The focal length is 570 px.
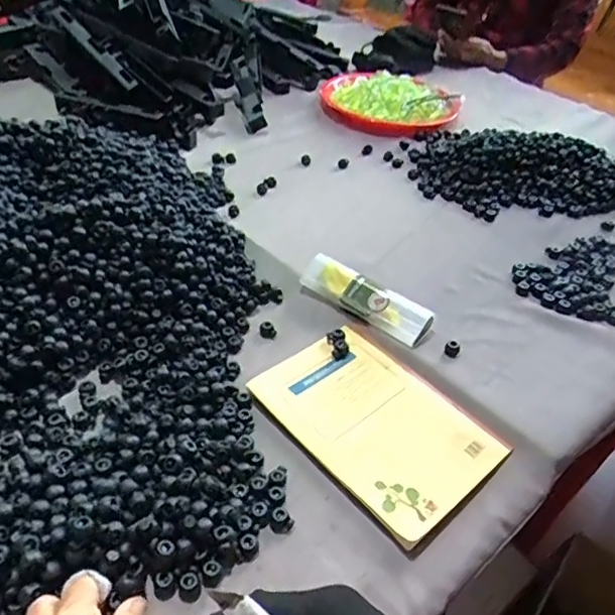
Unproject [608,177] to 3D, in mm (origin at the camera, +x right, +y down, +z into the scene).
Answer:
(456, -196, 859)

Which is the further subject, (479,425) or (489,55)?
(489,55)

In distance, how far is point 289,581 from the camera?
0.418m

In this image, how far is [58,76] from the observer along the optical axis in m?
1.093

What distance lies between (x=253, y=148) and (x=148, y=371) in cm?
48.1

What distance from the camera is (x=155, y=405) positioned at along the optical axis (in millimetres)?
515

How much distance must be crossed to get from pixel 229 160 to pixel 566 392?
1.925ft

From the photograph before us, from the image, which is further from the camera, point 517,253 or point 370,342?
point 517,253

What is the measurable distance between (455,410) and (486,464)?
0.192ft

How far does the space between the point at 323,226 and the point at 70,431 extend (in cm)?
43.3

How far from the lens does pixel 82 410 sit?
511mm

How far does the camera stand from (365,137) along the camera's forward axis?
996 millimetres

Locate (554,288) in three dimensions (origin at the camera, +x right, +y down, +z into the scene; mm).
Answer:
(292, -22, 673)

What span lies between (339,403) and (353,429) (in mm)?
32

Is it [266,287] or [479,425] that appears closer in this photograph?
[479,425]

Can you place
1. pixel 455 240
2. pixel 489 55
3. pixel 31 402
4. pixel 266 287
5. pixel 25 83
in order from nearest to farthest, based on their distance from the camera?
1. pixel 31 402
2. pixel 266 287
3. pixel 455 240
4. pixel 25 83
5. pixel 489 55

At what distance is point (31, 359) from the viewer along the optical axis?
520mm

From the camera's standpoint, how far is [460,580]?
43.0cm

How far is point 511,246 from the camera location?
28.78 inches

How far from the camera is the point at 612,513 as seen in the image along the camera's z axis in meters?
0.812

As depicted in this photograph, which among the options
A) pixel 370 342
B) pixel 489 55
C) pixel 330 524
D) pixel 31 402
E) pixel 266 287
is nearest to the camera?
pixel 330 524

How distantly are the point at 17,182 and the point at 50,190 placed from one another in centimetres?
4.1

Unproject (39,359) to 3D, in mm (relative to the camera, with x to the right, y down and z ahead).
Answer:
(-247, 48, 523)
